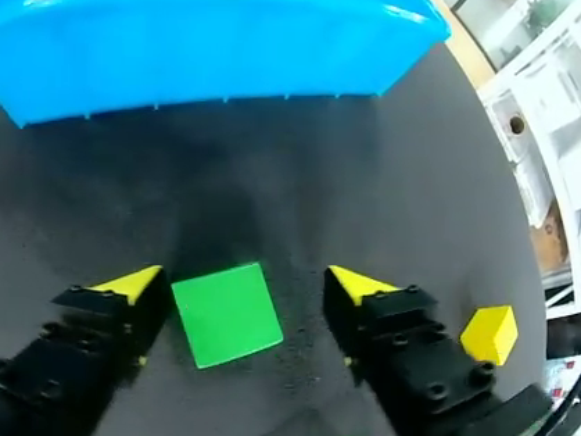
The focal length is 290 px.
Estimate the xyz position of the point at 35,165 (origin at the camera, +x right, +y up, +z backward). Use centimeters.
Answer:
(-11.2, 1.8, -9.2)

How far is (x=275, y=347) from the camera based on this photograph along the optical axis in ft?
0.377

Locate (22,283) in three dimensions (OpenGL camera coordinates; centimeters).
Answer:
(-10.7, -3.4, -8.1)

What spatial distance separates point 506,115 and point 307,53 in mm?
1294

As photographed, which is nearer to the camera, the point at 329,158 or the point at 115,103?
the point at 115,103

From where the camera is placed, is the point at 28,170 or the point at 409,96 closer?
the point at 28,170

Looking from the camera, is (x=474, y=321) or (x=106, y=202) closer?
(x=106, y=202)

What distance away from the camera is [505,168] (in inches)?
8.38

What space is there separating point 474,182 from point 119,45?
0.751ft

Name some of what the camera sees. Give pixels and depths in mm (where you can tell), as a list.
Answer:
- yellow cube [490,332]
- green cube [228,315]: 87 mm

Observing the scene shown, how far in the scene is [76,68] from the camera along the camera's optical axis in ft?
0.250

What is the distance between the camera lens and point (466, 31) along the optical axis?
187.7 cm

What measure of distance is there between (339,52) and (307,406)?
161 mm

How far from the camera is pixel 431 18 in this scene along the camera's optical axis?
11.7cm

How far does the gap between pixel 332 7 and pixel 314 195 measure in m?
0.082

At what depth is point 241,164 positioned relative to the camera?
12.8 cm

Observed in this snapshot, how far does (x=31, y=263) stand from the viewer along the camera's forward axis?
0.085m

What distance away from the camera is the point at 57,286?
88 millimetres
